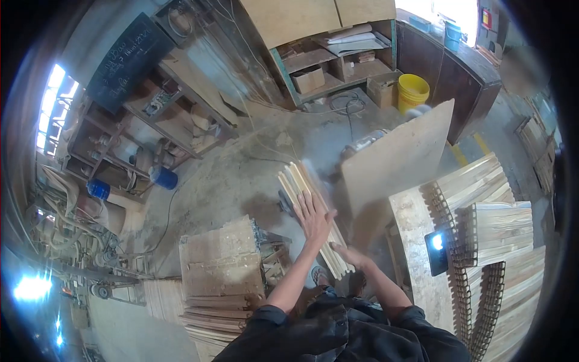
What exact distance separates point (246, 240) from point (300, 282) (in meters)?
0.476

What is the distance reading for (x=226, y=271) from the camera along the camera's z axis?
2.786ft

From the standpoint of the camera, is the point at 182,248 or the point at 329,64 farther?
the point at 329,64

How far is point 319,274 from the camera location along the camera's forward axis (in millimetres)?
1329

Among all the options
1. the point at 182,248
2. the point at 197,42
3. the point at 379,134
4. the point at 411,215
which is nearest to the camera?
the point at 411,215

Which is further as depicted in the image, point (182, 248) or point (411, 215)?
point (182, 248)

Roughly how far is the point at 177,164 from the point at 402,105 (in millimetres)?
2939

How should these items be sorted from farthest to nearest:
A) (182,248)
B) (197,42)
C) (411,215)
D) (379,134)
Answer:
(197,42), (182,248), (379,134), (411,215)

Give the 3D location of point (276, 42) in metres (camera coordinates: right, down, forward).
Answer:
(-0.062, -1.149, 1.105)

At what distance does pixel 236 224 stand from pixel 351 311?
2.282 feet

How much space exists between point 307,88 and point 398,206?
1.575 m

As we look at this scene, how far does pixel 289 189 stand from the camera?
642mm

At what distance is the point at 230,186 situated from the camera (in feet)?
6.489

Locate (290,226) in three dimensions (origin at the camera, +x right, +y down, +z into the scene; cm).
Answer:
(5.8, 31.3, 161.8)

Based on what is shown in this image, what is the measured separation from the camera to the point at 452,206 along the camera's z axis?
17.46 inches

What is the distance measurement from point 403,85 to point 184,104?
2.413 metres

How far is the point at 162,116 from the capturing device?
5.267 feet

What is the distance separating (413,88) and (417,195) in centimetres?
146.3

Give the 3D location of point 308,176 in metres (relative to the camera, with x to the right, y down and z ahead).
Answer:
(0.087, -0.049, 0.660)

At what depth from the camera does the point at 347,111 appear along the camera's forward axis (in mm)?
1796

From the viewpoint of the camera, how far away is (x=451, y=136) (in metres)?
1.191

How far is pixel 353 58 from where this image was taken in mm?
1643

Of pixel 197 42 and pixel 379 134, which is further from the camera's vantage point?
pixel 197 42
